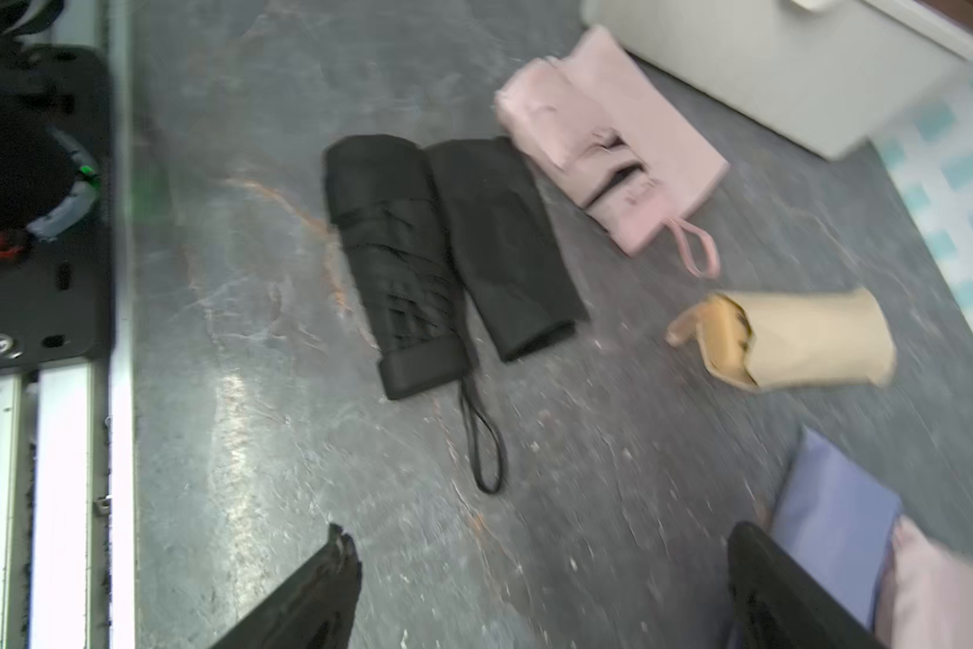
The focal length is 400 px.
Would the right arm have the shorter reach to the beige umbrella at (800, 341), if arms stood at the photo's left and right edges? yes
If a robot mixed up left and right and fetched what it thought was the left one of the beige umbrella at (800, 341) and the black umbrella at (397, 257) in this image, which would it bring, the beige umbrella at (800, 341) or the black umbrella at (397, 257)? the beige umbrella
